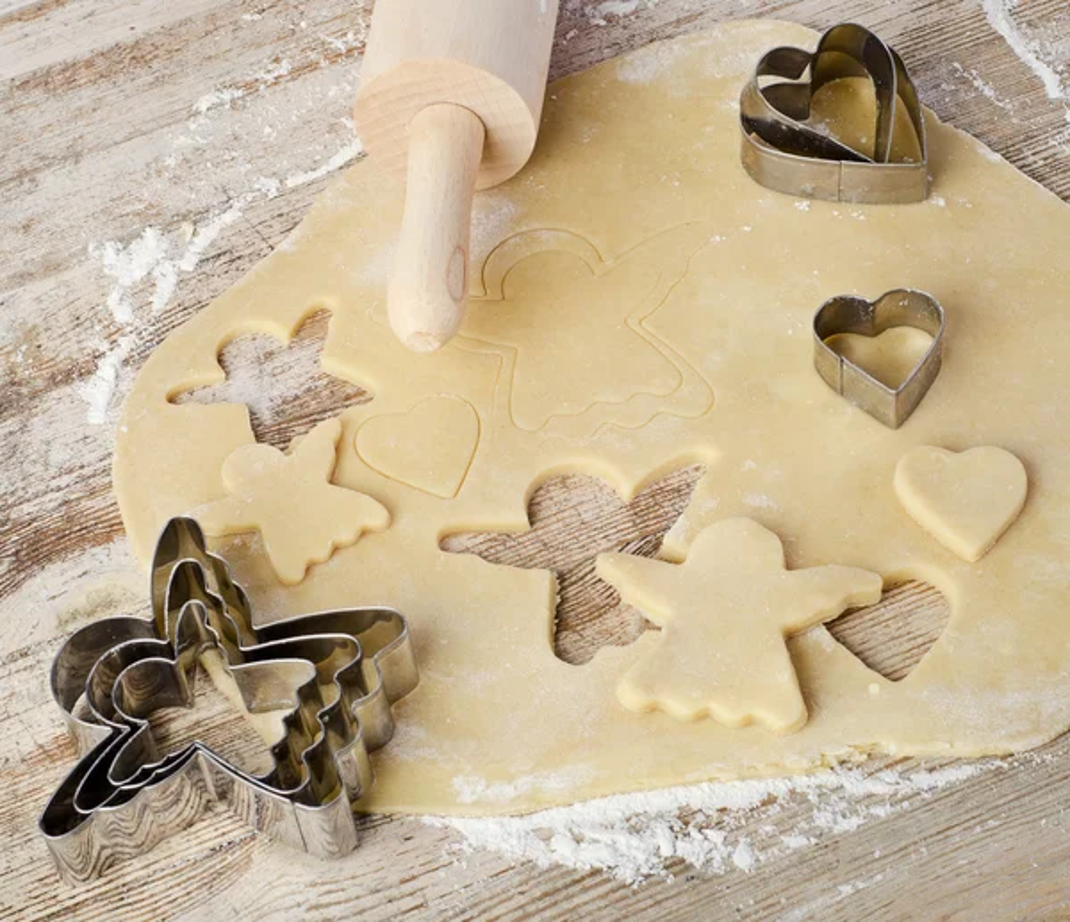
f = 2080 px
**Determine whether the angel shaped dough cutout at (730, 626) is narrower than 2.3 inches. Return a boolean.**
False

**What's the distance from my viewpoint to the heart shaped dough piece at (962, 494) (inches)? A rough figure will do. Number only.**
25

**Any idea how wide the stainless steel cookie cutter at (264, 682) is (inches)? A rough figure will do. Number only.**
5

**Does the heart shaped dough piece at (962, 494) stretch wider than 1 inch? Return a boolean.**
True

